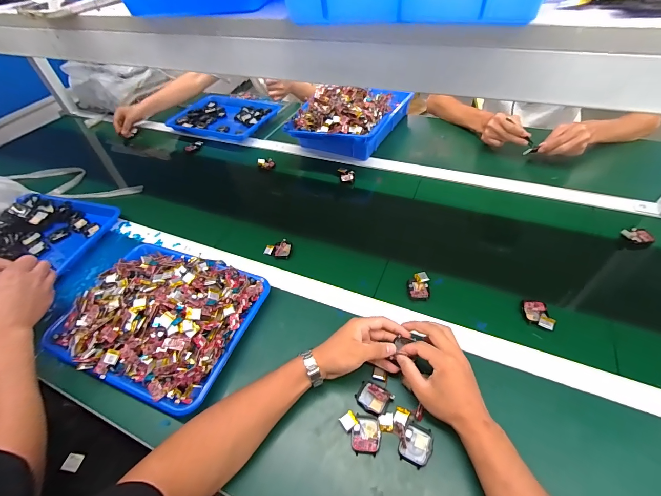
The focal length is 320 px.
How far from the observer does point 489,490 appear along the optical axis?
342mm

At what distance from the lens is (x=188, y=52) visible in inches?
14.16

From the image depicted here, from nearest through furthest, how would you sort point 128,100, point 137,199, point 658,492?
point 658,492 → point 137,199 → point 128,100

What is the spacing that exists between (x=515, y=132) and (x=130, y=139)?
45.29 inches

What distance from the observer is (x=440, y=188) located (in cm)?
79.8

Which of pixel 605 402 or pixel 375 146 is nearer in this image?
pixel 605 402

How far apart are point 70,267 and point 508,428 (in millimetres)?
846

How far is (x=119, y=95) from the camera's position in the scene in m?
1.058

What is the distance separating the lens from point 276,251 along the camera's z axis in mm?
651

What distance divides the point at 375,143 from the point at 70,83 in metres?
1.107

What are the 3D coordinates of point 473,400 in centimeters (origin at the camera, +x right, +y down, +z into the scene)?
(17.2, 18.5, 38.2)

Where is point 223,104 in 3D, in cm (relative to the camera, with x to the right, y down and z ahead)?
(-37.8, -50.7, 112.0)

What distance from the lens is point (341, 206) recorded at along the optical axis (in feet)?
3.204

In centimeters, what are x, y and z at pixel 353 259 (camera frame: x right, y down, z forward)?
(4.5, 2.3, 62.1)

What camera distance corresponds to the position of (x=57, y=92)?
113.3 cm

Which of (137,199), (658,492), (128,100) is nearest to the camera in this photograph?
(658,492)

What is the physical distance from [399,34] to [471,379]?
39.2 cm

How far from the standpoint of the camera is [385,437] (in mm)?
419

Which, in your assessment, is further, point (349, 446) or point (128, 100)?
point (128, 100)

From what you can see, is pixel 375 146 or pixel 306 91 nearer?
pixel 375 146

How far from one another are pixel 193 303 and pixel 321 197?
1.977ft

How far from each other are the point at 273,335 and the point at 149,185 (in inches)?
45.48

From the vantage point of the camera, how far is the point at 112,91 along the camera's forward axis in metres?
1.051
